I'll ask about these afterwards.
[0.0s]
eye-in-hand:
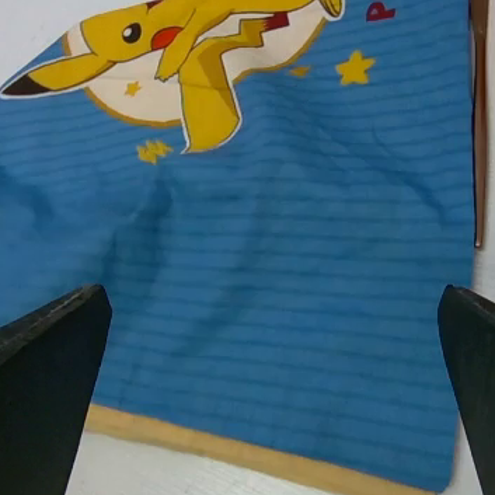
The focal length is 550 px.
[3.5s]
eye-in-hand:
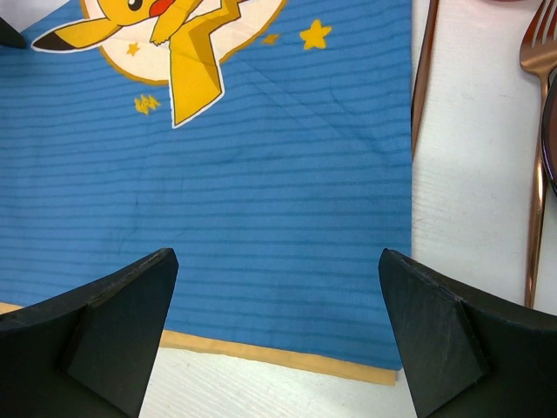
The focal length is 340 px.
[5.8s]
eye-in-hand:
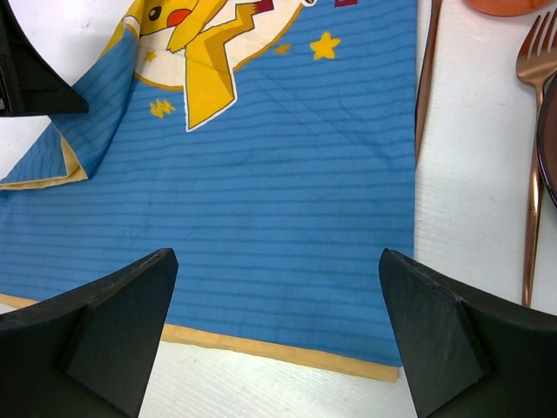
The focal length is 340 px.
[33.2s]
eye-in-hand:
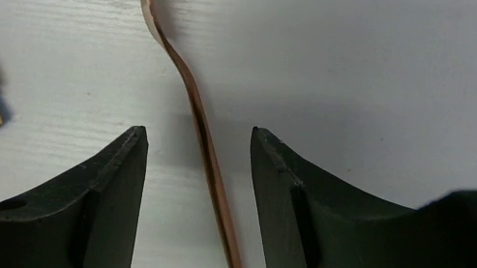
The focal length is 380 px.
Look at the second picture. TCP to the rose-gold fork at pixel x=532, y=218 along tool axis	0.060 m
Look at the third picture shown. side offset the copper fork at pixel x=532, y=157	right 0.181 m
